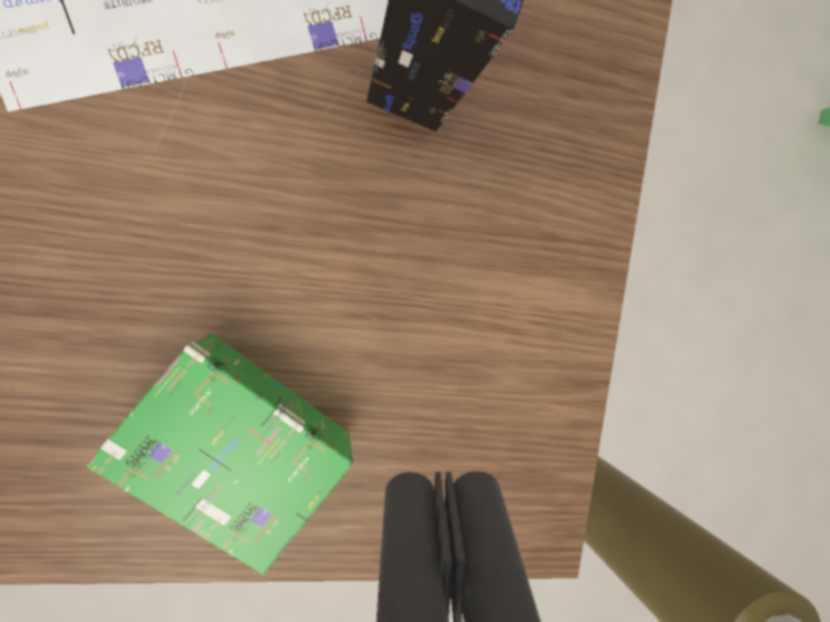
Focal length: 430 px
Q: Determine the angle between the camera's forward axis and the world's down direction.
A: about 12 deg
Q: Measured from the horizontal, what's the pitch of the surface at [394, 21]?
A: about 90 deg
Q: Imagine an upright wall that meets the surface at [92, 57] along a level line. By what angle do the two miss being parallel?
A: about 90 deg
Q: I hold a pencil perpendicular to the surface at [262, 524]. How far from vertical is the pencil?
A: about 0 deg
